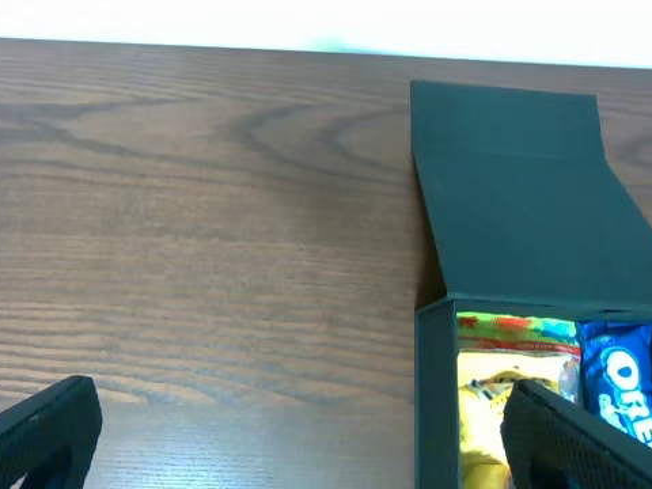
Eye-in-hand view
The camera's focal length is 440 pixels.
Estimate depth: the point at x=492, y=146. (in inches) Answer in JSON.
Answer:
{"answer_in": 17.9}
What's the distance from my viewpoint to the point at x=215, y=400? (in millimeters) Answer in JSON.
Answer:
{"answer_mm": 363}
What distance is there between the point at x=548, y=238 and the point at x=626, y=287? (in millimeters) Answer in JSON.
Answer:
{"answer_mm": 65}
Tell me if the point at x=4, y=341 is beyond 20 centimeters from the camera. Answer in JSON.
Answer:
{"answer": true}
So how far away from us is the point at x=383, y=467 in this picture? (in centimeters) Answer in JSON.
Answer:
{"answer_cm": 36.4}
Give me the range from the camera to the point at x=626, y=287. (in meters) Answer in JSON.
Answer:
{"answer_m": 0.350}
